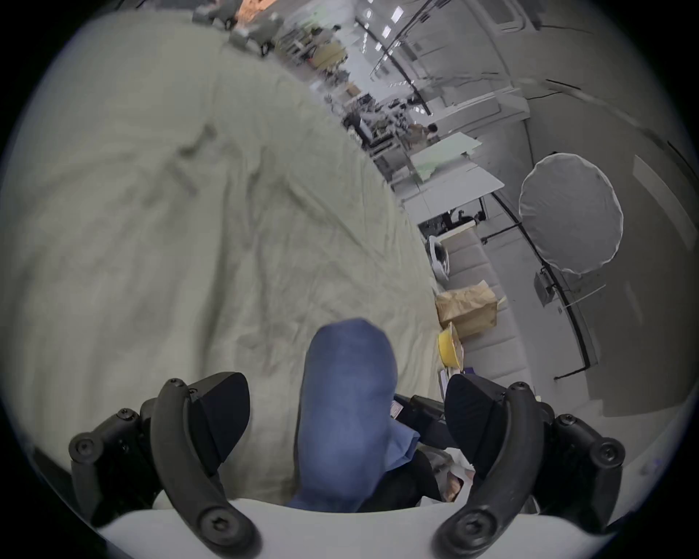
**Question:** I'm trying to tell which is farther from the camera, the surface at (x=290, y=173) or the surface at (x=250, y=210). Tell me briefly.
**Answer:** The surface at (x=290, y=173) is further away.

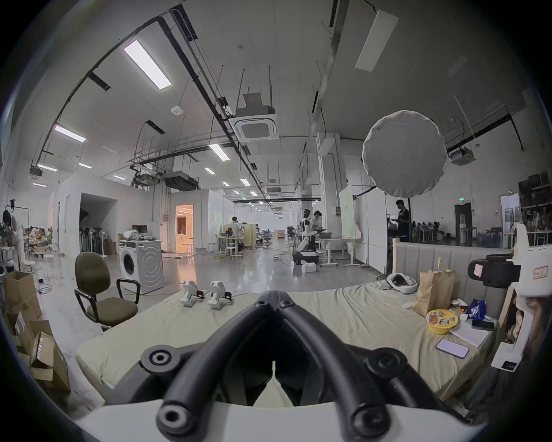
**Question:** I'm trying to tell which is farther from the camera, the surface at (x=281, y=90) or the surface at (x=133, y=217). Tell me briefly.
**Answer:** The surface at (x=133, y=217) is further away.

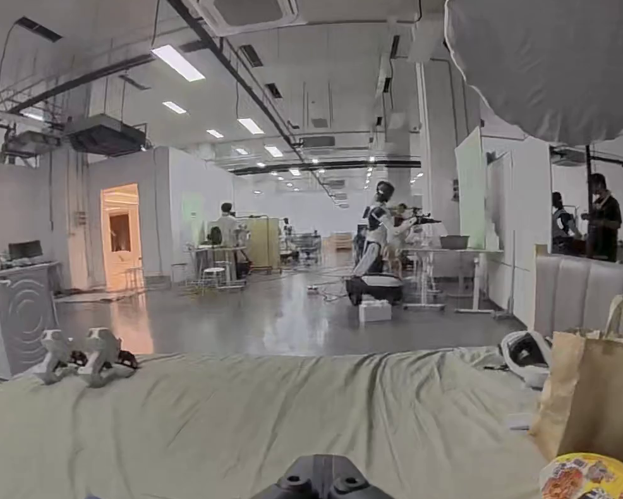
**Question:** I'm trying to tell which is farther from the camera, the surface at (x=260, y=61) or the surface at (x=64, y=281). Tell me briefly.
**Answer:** The surface at (x=260, y=61) is further away.

